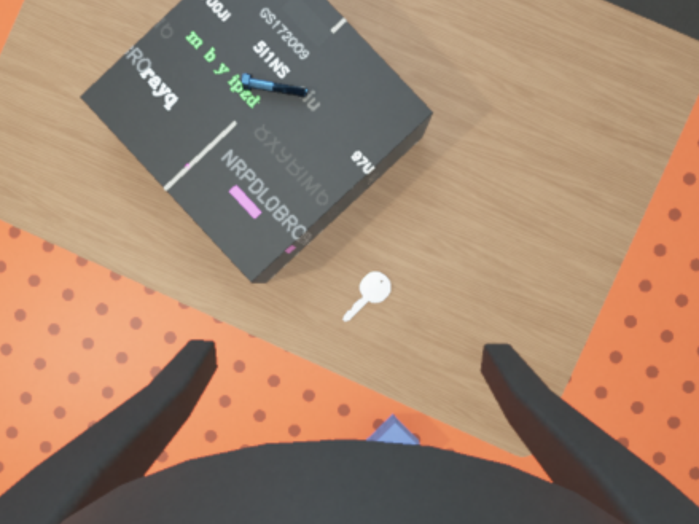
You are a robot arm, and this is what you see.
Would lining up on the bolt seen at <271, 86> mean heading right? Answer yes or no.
No
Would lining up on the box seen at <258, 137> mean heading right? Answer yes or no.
No
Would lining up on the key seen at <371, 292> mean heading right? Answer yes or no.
Yes
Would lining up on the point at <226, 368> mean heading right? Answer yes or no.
No
